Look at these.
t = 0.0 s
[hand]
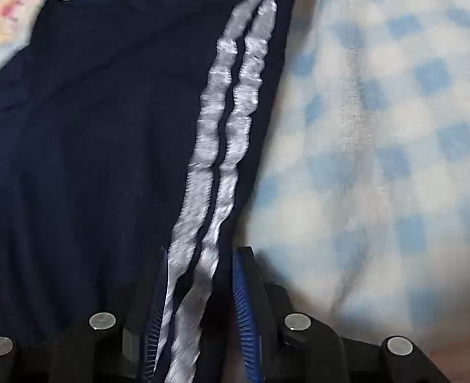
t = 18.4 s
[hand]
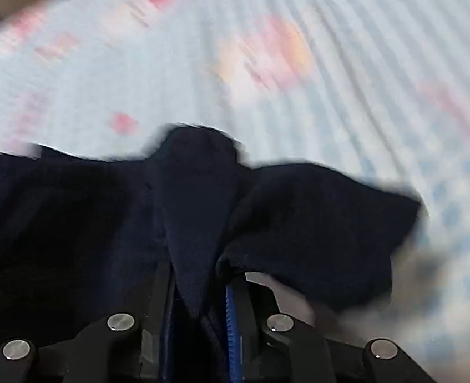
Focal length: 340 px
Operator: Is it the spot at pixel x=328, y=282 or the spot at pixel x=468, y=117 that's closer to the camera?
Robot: The spot at pixel x=328, y=282, I think.
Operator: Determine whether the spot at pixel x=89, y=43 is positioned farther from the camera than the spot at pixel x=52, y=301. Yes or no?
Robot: yes
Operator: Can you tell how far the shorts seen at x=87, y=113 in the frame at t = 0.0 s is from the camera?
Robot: Somewhere near 188mm.
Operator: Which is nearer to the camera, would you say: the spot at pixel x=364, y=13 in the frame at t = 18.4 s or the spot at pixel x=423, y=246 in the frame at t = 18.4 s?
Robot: The spot at pixel x=423, y=246 in the frame at t = 18.4 s is closer.
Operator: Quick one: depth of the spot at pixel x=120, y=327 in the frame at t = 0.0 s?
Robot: Somewhere near 76mm.
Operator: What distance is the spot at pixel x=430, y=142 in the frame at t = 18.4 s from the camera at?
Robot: About 219mm from the camera.
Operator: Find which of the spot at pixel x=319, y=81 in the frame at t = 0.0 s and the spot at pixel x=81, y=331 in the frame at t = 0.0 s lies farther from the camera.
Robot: The spot at pixel x=319, y=81 in the frame at t = 0.0 s.
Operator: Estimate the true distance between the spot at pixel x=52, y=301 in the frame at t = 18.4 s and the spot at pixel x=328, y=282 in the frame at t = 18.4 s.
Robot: 119mm
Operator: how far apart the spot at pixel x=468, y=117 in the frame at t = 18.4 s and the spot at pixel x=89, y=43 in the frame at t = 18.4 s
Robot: Looks like 639mm.
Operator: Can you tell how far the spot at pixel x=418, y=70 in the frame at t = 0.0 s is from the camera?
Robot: Depth: 117mm.
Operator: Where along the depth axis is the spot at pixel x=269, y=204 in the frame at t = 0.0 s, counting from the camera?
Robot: 130mm or so.
